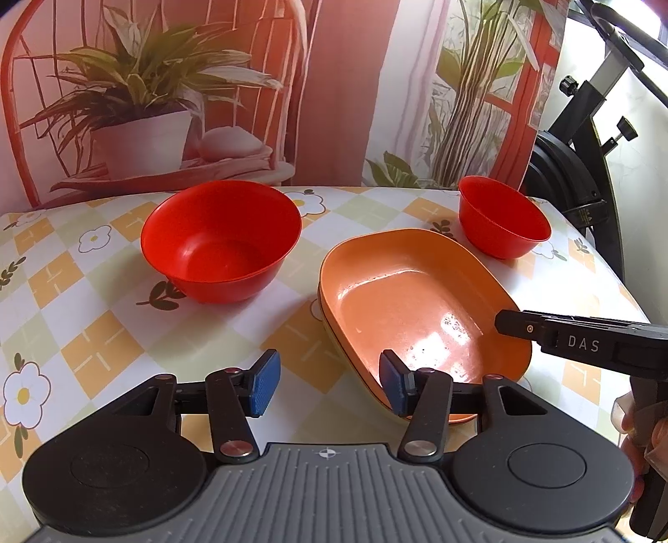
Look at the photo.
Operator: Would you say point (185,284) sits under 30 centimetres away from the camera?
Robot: yes
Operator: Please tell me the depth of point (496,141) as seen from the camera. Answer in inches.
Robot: 19.6 inches
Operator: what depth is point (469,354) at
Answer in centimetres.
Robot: 20.5 centimetres
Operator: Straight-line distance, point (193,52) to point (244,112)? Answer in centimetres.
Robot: 11.5 centimetres
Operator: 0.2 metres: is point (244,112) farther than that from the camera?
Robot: yes
